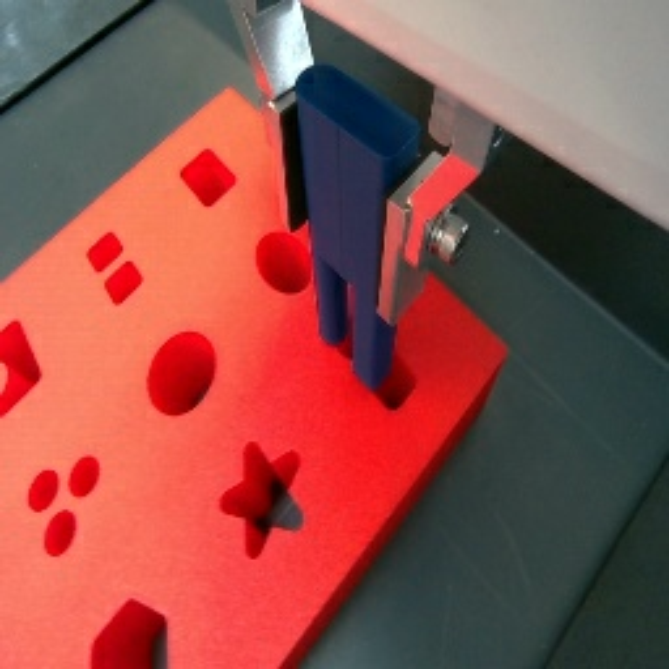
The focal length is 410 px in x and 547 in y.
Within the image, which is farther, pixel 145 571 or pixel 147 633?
pixel 147 633

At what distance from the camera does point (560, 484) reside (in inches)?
8.31

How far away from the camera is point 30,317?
0.23 meters

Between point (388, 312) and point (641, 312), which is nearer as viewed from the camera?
point (388, 312)

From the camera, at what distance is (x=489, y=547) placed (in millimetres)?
204

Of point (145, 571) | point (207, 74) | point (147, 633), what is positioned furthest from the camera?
point (207, 74)

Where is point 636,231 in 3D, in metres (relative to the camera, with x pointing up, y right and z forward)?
(0.041, 0.164, 0.214)

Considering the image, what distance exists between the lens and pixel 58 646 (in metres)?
0.17

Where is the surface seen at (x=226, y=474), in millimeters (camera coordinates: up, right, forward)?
(-47, -45, 183)

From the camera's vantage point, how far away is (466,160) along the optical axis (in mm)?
94

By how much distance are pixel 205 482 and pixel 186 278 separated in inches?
3.50

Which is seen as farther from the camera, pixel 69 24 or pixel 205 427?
pixel 69 24

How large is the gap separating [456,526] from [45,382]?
0.22m

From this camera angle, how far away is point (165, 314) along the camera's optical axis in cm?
21.9

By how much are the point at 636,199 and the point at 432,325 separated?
13.7 centimetres

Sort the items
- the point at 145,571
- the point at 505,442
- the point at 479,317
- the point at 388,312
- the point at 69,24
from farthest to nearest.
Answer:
the point at 69,24
the point at 479,317
the point at 505,442
the point at 145,571
the point at 388,312

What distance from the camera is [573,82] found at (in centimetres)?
6.2

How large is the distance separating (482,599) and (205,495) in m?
0.14

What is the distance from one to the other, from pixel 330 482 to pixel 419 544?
0.213 ft

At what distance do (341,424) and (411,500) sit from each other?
0.04 m

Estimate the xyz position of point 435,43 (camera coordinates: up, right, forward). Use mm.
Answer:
(41, 20, 75)

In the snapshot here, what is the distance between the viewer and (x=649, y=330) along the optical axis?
228 mm

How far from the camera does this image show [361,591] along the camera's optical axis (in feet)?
0.67
